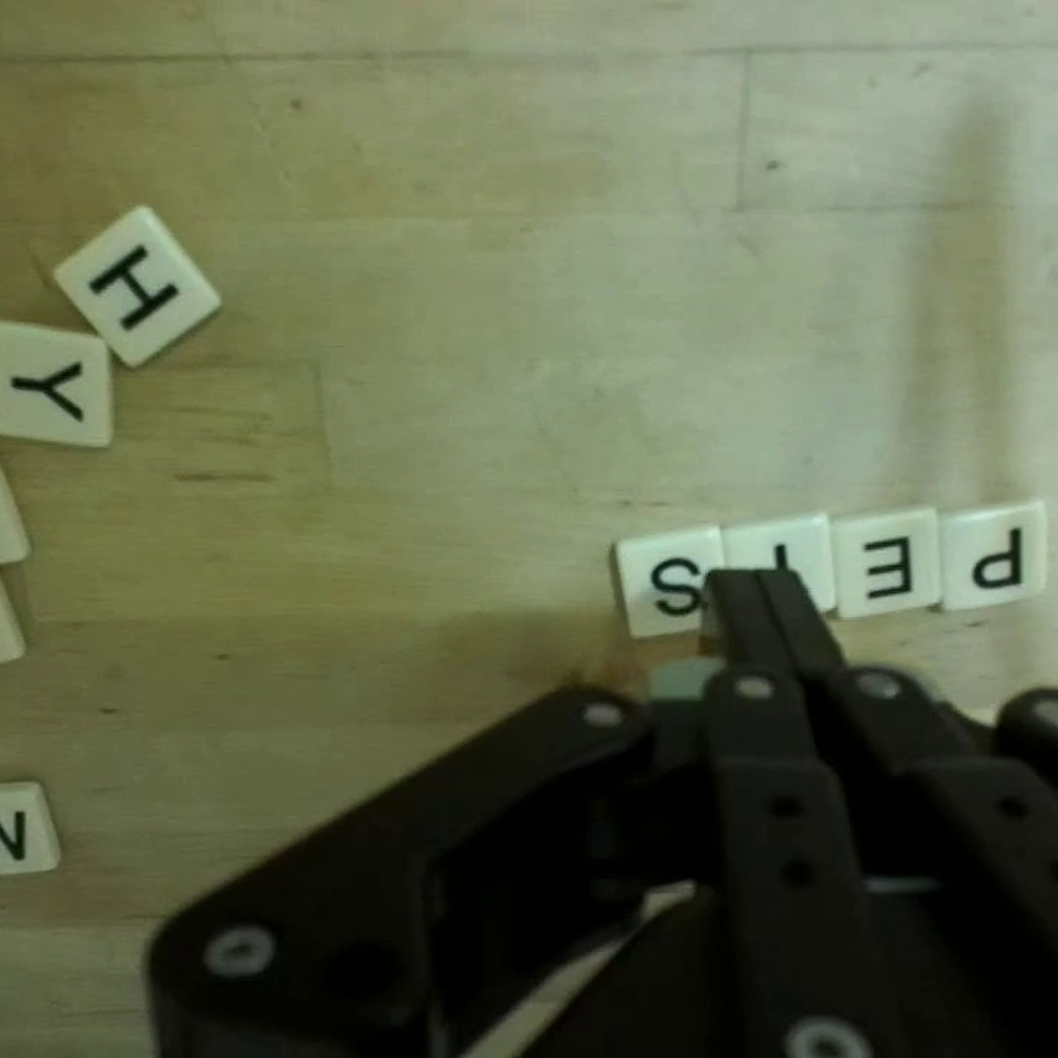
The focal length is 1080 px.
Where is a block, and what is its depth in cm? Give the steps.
Location: (135, 284)
Opposite edges: (91, 324), (185, 251)
Span in the image = sqrt((185 - 91)^2 + (324 - 251)^2) = 119 px
Real span ≈ 1.9 cm
Distance from the camera = focal length * real span / span in the image = 1080 * 1.9 / 119 = 17.2 cm
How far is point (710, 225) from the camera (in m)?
0.172
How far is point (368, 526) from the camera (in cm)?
19.0
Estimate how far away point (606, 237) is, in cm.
17.2
